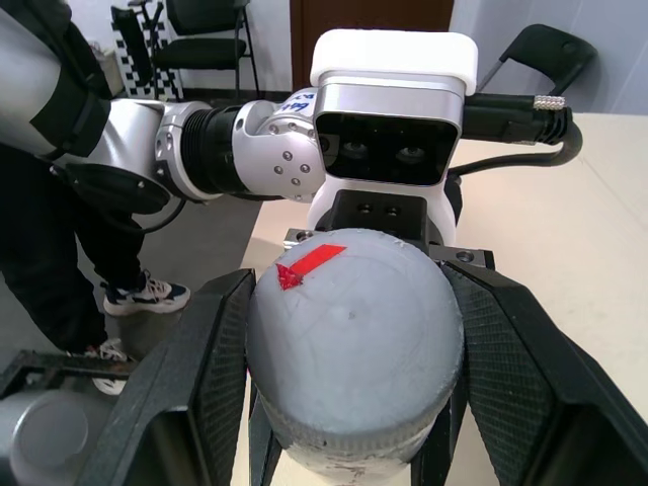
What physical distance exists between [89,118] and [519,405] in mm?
281

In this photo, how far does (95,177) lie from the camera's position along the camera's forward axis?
26.5 centimetres

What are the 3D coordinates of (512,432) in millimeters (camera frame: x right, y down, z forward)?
(33, 32, 66)

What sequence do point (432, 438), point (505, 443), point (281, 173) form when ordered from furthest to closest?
point (281, 173), point (432, 438), point (505, 443)

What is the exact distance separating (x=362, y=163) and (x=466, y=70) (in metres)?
0.042

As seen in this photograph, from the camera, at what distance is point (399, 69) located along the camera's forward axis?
10.8 centimetres

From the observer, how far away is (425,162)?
0.418ft

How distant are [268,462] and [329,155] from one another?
0.092 metres

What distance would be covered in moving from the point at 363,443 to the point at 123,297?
1158 mm

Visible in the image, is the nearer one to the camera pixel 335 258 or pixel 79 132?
pixel 335 258

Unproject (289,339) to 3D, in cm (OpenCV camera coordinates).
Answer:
(-0.6, 2.0, 8.2)

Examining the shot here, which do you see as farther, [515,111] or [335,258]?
[515,111]

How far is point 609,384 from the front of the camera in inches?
2.36

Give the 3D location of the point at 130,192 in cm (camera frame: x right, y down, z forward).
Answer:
(-12.6, -3.1, 26.9)

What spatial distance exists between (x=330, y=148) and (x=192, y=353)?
84mm

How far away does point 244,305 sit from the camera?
0.287 feet

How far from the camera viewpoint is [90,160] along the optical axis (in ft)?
0.861

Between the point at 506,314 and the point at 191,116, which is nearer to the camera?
the point at 506,314

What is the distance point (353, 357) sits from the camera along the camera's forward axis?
0.077 meters

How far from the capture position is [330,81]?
11.3 cm

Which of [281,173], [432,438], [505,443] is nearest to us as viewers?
[505,443]

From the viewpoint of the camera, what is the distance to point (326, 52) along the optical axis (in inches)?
4.47

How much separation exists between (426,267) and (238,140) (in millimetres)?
185
